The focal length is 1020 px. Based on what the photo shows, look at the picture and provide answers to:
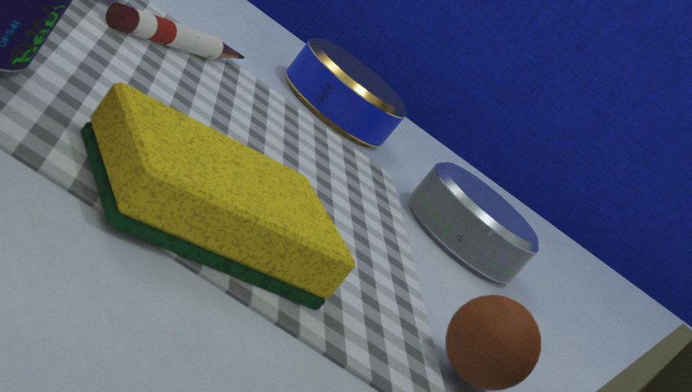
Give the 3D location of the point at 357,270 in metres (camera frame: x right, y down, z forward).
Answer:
(0.006, 0.036, 0.488)

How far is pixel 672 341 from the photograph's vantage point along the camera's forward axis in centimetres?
40.1

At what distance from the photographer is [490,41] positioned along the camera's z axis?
943 millimetres

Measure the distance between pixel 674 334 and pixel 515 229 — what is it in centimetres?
22.1

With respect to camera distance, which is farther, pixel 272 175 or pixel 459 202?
pixel 459 202

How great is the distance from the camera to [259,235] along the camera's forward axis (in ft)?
1.26

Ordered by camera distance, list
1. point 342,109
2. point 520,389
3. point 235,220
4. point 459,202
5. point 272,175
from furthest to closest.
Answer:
point 342,109, point 459,202, point 520,389, point 272,175, point 235,220

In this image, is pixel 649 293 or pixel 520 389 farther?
pixel 649 293

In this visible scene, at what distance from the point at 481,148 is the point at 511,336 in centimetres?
55.4

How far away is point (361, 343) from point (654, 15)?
631 millimetres

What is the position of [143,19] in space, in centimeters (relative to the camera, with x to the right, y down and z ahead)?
(-10.8, -9.4, 54.5)

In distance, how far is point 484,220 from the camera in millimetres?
611

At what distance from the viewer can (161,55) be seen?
0.56 meters

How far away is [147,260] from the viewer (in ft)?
1.19

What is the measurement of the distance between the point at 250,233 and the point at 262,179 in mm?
41

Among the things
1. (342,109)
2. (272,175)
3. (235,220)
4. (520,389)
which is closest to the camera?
(235,220)

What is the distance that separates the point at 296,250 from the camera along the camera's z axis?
39.4cm

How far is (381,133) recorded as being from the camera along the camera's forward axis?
696 millimetres

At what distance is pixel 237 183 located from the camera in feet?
1.29

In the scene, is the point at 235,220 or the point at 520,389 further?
the point at 520,389

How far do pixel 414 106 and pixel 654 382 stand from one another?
54.6cm

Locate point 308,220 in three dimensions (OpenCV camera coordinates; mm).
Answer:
(-15, 10, 412)

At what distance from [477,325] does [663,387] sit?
0.09 m
